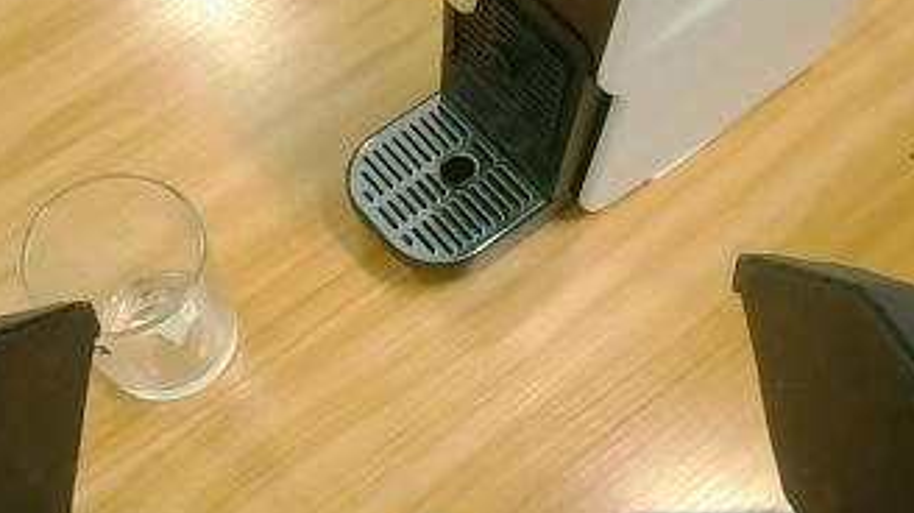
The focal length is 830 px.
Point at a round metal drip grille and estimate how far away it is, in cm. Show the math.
Pixel: (430, 185)
Edge pixels: (383, 128), (489, 247)
Apparent size = √((489 - 383)² + (247 - 128)²) = 159 px
Real size ≈ 8.2 cm
Depth = focal length × real size / apparent size = 830 × 8.2 / 159 = 42.8 cm
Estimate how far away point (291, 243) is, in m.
0.416
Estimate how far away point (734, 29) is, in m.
0.342
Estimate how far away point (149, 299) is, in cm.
40.4
